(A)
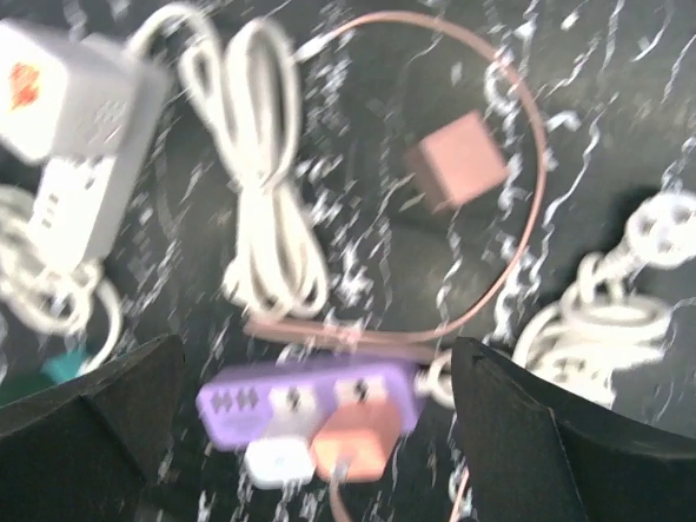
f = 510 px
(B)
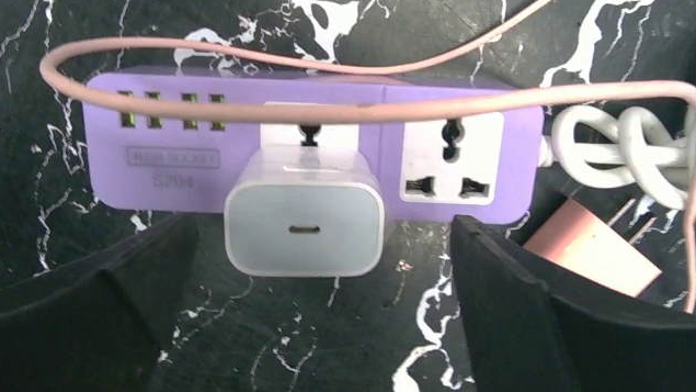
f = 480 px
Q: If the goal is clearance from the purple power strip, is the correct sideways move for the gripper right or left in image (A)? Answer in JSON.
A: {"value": "right"}
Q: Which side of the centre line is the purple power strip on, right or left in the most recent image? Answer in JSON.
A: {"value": "left"}
